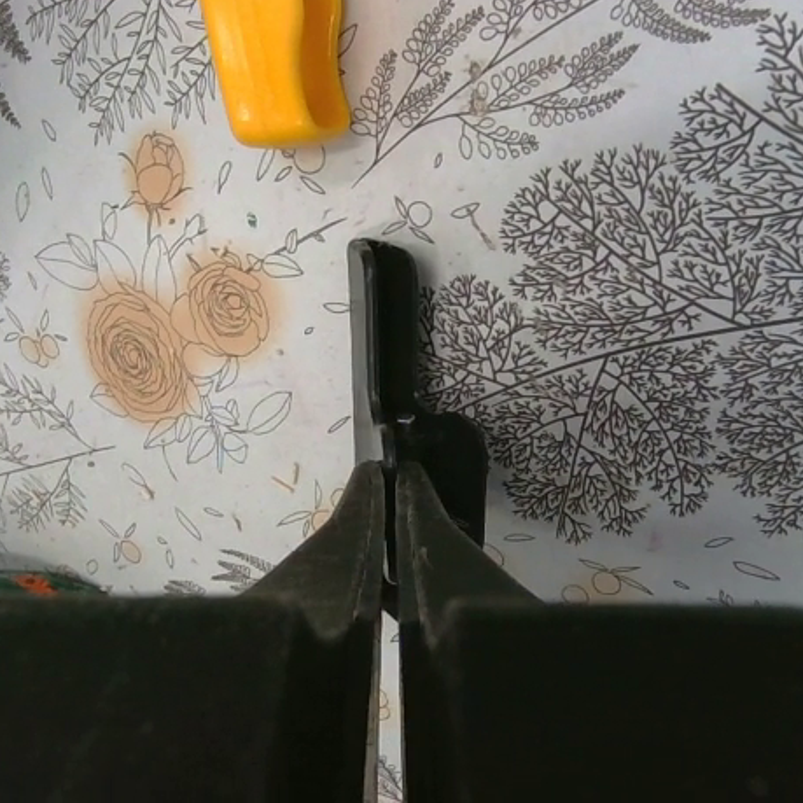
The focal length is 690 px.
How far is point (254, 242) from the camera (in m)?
0.17
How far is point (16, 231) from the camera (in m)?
0.21
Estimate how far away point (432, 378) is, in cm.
16.6
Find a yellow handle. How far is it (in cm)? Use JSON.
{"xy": [273, 14], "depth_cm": 12.6}
